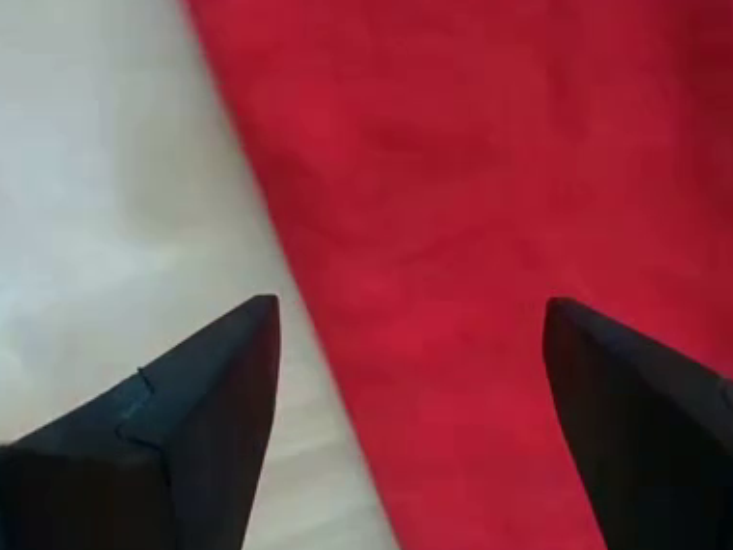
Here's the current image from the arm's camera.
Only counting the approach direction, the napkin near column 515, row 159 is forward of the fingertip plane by 36 mm.
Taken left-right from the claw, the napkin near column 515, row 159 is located 23 mm to the right.
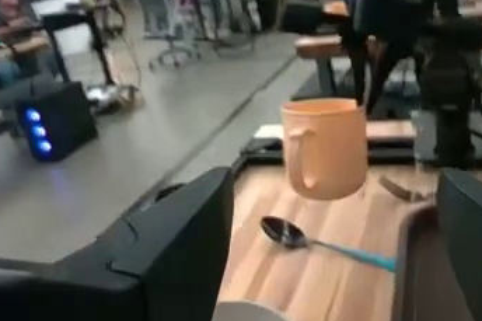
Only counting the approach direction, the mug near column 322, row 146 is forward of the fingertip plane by 291 mm.
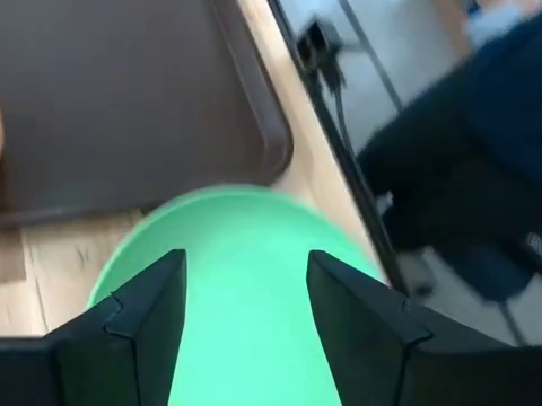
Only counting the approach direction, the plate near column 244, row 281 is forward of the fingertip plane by 170 mm.
